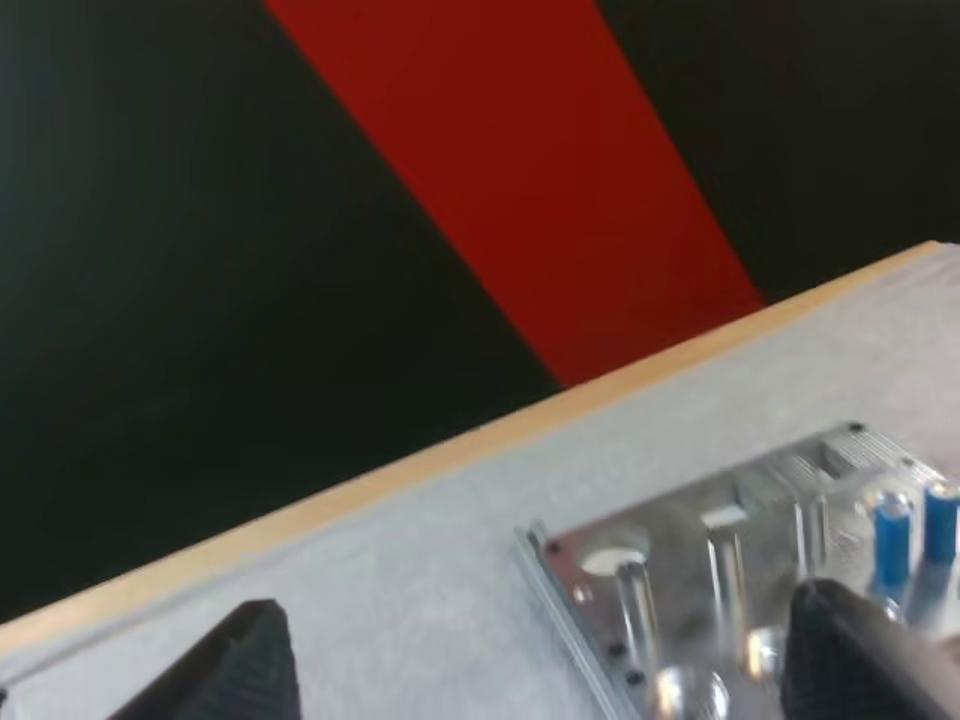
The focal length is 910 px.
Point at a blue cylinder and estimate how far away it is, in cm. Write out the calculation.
Pixel: (891, 516)
Edges: (891, 497), (891, 587)
Span in pixels = 587 − 497 = 90 px
Actual span ≈ 5.0 cm
Distance = focal length × actual span / span in pixels = 910 × 5.0 / 90 = 50.6 cm
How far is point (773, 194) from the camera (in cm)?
120.4
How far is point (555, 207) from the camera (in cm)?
109.5
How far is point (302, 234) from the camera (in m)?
0.990
